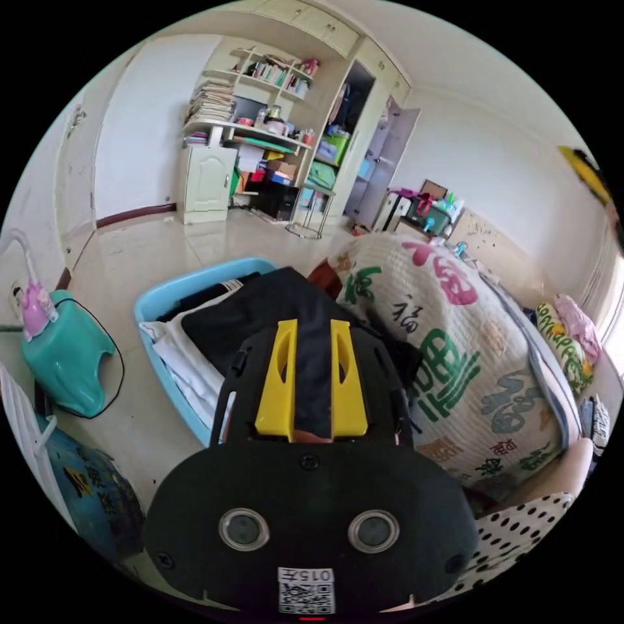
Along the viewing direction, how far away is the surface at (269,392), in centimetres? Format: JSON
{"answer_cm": 7.4}
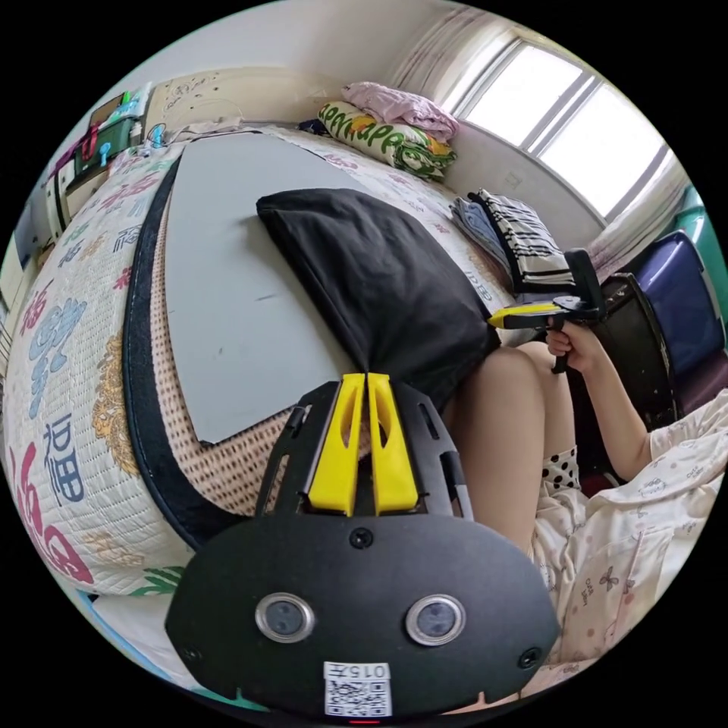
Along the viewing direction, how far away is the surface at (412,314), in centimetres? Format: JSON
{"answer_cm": 27.3}
